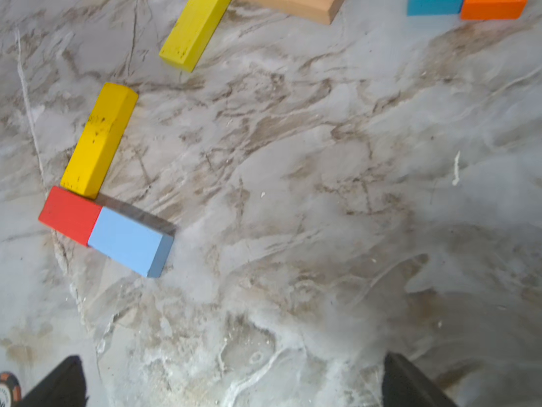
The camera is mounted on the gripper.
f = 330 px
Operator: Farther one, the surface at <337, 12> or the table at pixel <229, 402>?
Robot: the surface at <337, 12>
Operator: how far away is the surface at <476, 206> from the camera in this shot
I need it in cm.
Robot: 18.7cm
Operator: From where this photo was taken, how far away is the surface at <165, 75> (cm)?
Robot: 26.8cm
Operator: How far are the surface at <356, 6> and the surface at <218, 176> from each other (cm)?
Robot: 14.5cm
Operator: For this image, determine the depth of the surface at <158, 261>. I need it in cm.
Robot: 22.1cm
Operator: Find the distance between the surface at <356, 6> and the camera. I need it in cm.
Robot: 23.2cm
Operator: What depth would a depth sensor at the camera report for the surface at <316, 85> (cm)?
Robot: 22.7cm
